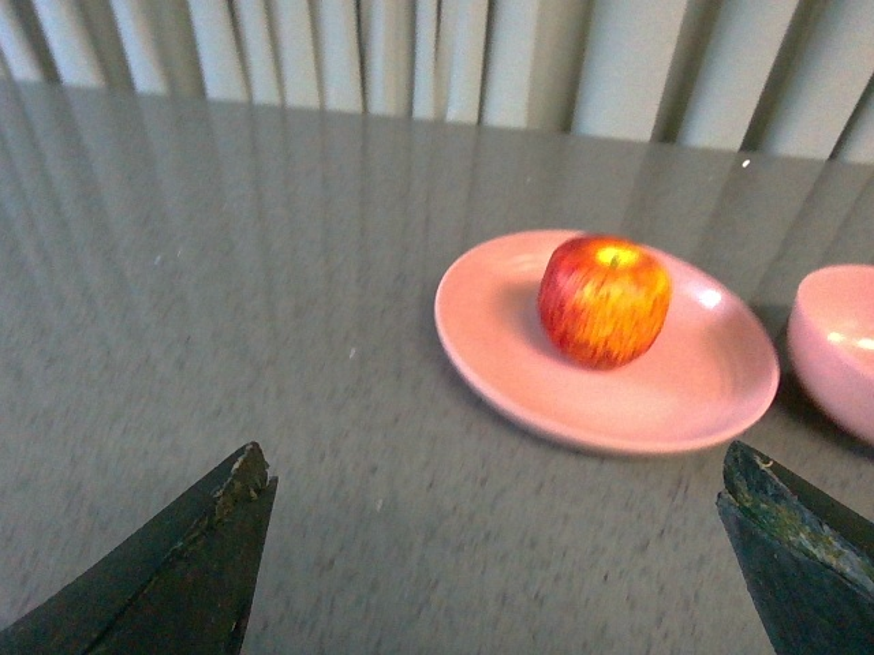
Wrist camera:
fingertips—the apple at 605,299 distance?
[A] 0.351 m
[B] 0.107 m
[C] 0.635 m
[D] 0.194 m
D
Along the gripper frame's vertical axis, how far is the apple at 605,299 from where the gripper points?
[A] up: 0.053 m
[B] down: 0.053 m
B
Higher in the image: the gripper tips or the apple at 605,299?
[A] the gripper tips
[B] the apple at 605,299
B
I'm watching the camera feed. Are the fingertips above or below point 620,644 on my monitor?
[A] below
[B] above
B
